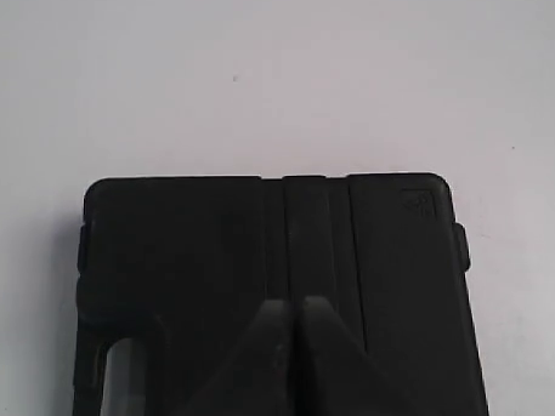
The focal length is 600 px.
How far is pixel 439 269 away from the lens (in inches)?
12.83

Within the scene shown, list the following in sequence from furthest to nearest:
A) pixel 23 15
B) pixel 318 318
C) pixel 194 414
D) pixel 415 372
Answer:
pixel 23 15
pixel 415 372
pixel 318 318
pixel 194 414

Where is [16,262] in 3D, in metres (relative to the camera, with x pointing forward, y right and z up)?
(0.372, -0.160, -0.033)

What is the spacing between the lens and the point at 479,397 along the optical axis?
0.303m

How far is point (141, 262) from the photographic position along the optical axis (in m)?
0.317

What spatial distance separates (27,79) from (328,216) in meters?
0.237

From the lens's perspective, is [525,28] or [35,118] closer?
[35,118]

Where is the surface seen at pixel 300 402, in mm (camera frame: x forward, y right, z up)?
(104, 4, -34)

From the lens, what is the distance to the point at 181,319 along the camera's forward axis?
0.308m

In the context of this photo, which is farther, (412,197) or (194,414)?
(412,197)

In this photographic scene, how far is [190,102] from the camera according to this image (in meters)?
0.418

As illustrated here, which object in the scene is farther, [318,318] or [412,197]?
[412,197]

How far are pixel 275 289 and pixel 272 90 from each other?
16.6 cm

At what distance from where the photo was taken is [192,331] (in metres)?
0.306

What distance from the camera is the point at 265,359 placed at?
0.091 m

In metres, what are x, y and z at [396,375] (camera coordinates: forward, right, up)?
(0.304, 0.061, -0.085)

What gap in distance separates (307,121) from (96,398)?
0.221m

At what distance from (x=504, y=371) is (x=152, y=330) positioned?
212mm

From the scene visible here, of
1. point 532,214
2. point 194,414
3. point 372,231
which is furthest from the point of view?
point 532,214

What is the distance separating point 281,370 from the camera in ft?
0.290

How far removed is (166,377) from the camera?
0.297 meters

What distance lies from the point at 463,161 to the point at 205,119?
18.0 centimetres

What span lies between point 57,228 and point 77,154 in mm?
52
